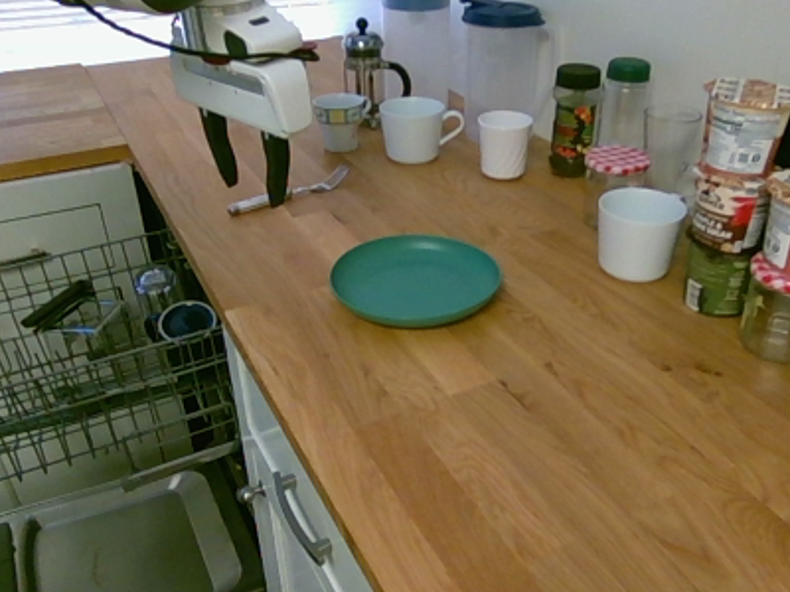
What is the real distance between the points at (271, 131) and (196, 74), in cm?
11.8
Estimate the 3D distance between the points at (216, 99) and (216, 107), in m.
0.010
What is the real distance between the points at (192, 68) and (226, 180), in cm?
13.3
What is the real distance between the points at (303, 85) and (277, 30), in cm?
5.6
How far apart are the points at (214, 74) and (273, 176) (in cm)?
12.3
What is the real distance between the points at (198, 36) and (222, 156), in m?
0.164
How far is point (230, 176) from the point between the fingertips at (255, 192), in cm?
4.1
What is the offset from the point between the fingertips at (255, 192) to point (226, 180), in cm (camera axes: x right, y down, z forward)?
-3.8, -1.6, 1.2
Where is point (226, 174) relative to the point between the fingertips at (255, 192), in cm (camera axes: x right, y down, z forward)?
-3.7, -2.2, 0.7
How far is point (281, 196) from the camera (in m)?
0.865
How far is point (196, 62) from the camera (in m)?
0.827
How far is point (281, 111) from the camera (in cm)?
75.8
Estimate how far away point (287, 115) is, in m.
0.764
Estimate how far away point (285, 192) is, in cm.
86.6
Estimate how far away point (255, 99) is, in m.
0.781
